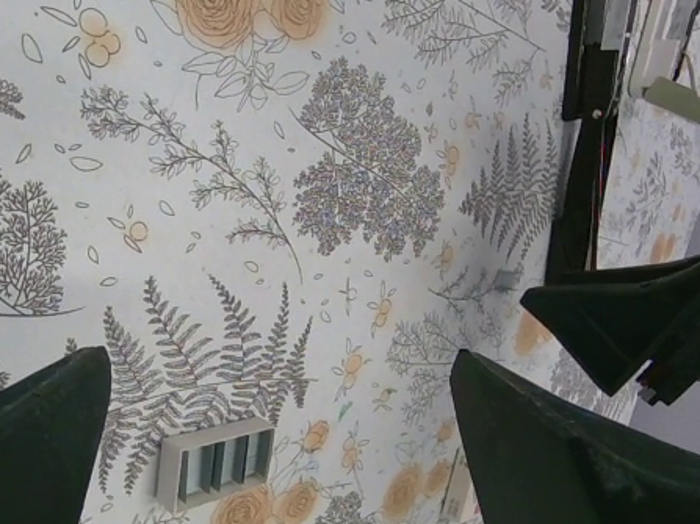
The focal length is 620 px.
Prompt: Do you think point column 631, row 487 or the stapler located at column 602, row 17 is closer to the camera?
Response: point column 631, row 487

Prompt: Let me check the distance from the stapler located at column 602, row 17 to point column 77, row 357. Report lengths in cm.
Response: 41.9 centimetres

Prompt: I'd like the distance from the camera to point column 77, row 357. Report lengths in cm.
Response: 12.5 centimetres

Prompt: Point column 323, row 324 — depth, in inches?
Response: 12.3 inches

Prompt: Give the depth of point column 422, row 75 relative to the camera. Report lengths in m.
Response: 0.326 metres

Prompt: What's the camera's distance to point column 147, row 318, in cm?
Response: 23.3 centimetres

